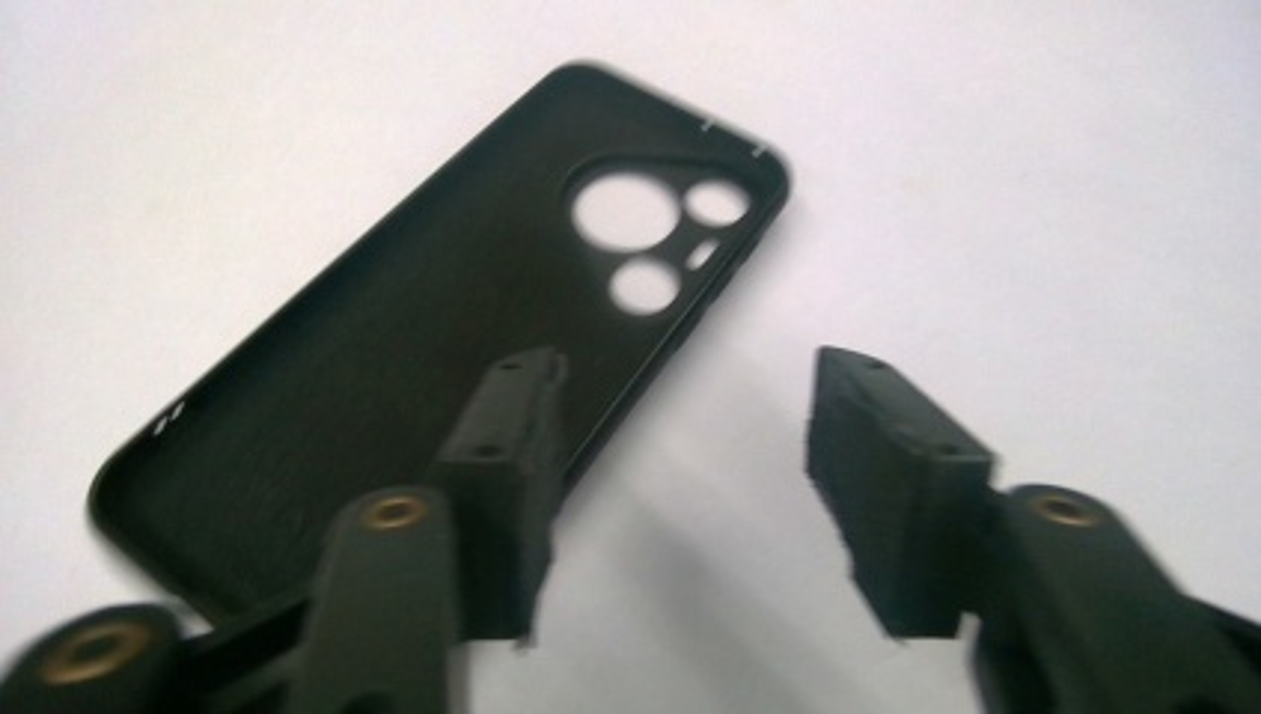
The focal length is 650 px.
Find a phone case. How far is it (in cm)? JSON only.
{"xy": [474, 281], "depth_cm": 16.4}
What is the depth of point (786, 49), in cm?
22.1
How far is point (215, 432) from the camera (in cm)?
14.1
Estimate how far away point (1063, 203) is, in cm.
19.5
